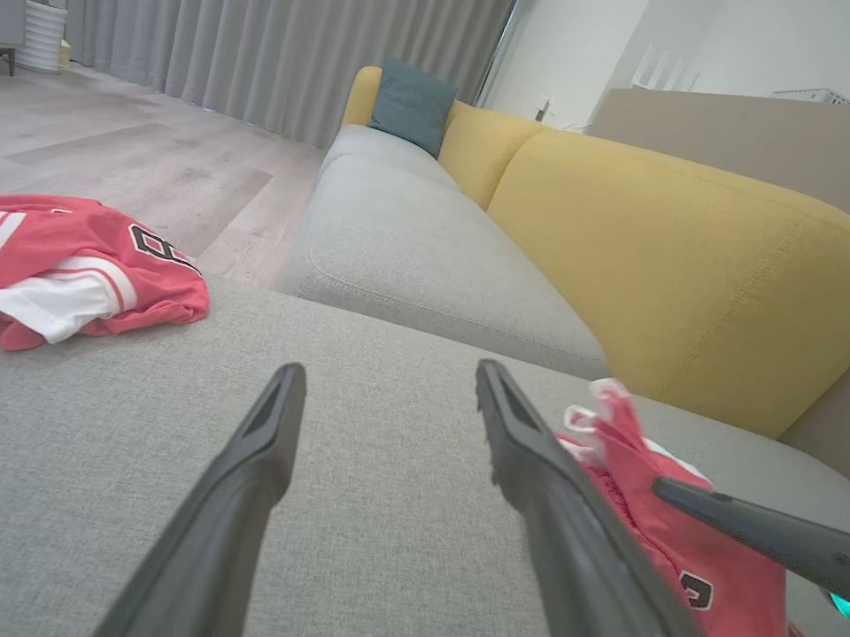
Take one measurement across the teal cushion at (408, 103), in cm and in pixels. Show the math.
Real size ≈ 43.3 cm
Edges: (379, 90), (445, 121)
Size in the image = √((445 - 379)² + (121 - 90)²) = 73 px
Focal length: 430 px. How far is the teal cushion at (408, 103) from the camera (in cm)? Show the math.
Depth = focal length × real size / size in the image = 430 × 43.3 / 73 = 255.1 cm
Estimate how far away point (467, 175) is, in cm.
196.1
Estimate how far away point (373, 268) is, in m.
0.65
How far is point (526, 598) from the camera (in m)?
0.23
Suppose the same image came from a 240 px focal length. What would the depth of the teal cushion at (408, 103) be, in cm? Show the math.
Depth = focal length × real size / size in the image = 240 × 43.3 / 73 = 142.4 cm
